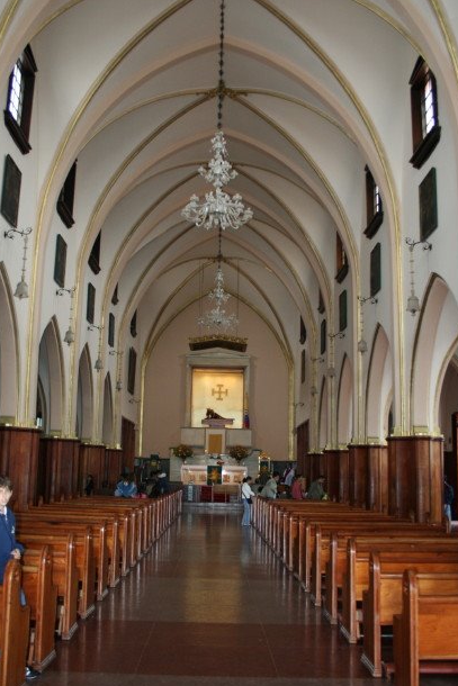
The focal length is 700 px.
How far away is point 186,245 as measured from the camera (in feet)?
98.1

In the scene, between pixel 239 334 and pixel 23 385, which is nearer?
pixel 23 385

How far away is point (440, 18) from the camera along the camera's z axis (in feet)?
37.0

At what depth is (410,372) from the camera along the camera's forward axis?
48.8ft

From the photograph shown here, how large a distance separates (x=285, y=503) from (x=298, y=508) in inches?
70.4

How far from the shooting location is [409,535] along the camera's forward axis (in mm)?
9480

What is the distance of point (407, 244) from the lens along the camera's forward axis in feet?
47.6

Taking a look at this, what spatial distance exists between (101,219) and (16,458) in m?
7.97

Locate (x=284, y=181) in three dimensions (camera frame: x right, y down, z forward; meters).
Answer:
(1.83, -5.37, 23.43)

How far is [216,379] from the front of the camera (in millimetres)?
36416

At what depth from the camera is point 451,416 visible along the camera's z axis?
2419 centimetres

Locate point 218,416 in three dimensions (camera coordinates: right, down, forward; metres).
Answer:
(-0.51, 3.68, 35.00)

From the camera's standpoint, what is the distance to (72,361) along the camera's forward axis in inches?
741

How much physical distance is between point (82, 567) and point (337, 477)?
14.9 meters

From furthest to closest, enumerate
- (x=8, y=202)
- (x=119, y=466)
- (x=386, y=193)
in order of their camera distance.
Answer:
(x=119, y=466)
(x=386, y=193)
(x=8, y=202)

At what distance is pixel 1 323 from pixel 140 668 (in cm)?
928

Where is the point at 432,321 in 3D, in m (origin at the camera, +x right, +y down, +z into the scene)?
(4.12, -0.44, 14.31)

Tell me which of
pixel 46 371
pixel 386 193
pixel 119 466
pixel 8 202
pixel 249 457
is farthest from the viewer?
pixel 249 457

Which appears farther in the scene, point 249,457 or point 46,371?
point 249,457

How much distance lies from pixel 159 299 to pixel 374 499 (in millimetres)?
19627

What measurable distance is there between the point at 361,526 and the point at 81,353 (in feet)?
40.9

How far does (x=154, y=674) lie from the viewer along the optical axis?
20.0 feet
